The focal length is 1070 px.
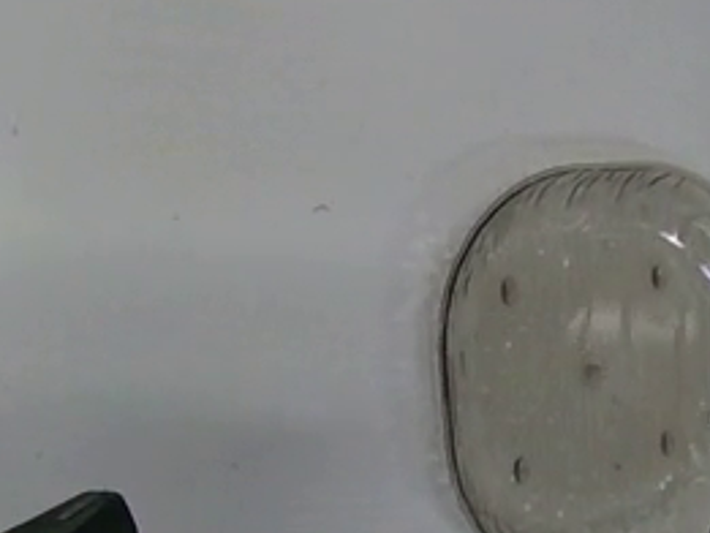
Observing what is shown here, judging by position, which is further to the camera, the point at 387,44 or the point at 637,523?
the point at 637,523

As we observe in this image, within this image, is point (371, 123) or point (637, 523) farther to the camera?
point (637, 523)

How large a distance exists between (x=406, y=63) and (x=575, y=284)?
3.77 inches

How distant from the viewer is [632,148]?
0.388 metres

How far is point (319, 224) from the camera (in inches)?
13.33

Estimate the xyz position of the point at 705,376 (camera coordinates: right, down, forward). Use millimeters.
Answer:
(134, 42, 396)

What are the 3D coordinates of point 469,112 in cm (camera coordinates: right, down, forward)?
(3.8, -5.0, 36.1)

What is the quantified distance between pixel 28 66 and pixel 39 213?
0.039 metres

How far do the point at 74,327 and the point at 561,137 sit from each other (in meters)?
0.177

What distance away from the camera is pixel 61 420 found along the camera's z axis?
30.4 cm

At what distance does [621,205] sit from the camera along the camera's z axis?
38.4 centimetres

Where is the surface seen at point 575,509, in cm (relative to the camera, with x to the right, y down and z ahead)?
(7.9, 8.7, 37.0)

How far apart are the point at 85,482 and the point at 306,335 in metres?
0.079

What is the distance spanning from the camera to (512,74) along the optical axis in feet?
1.209

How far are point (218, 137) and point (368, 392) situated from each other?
0.298 feet

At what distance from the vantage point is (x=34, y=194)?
30.5 cm

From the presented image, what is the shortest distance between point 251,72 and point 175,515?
134mm

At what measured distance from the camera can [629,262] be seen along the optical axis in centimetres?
38.5

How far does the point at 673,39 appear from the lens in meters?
0.398

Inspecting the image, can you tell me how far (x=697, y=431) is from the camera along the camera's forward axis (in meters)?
0.393
